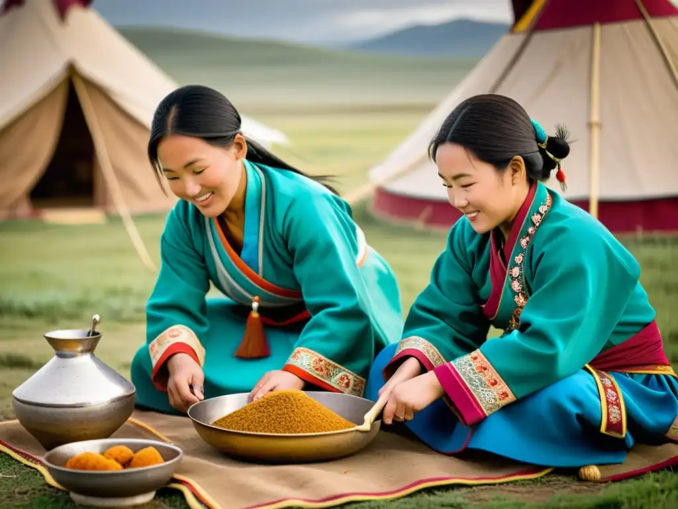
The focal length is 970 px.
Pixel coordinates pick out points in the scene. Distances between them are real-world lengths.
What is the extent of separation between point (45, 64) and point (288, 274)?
6081mm

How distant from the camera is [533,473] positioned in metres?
2.23

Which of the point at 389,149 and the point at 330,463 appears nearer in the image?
the point at 330,463

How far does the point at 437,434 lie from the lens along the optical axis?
8.04ft

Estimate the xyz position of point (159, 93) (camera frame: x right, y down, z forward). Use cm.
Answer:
(-164, -147, 886)

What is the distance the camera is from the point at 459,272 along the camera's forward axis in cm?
256

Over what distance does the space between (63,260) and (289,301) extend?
12.9ft

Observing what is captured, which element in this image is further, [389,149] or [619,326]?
[389,149]

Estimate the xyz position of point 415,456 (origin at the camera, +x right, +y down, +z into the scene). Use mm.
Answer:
(186, 491, 2355)

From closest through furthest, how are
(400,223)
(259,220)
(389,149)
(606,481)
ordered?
1. (606,481)
2. (259,220)
3. (400,223)
4. (389,149)

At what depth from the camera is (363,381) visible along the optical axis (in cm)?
266

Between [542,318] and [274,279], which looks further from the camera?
[274,279]

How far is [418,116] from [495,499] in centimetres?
1959

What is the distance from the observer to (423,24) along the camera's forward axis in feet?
80.0

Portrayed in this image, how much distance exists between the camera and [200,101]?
260cm

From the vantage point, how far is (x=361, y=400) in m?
2.47

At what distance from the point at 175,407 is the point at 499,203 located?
107cm

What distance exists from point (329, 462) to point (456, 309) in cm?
54

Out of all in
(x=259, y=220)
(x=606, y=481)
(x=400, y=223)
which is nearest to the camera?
(x=606, y=481)

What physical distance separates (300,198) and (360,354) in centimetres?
48

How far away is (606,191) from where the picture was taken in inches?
267

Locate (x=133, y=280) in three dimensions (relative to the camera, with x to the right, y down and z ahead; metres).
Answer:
(-1.21, 0.15, 5.68)

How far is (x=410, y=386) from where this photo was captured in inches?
88.4
